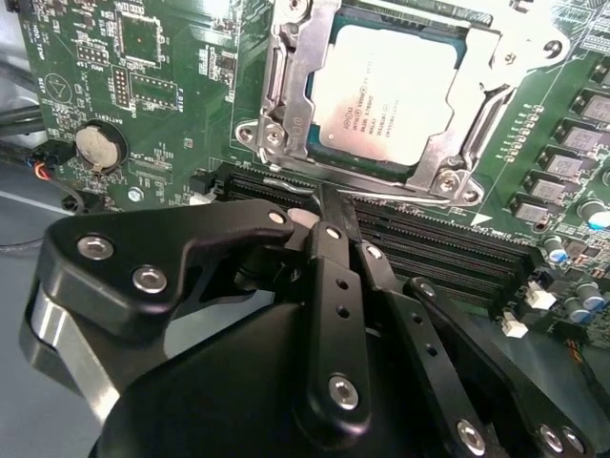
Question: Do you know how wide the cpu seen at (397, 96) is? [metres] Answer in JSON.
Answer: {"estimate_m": 0.05}

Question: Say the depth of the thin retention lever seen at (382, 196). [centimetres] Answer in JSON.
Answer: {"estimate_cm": 16}

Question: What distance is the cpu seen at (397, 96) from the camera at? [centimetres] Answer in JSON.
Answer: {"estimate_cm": 13}

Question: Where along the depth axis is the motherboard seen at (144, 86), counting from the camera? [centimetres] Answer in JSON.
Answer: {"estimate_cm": 15}

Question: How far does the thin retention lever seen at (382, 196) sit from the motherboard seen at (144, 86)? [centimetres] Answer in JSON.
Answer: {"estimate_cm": 11}

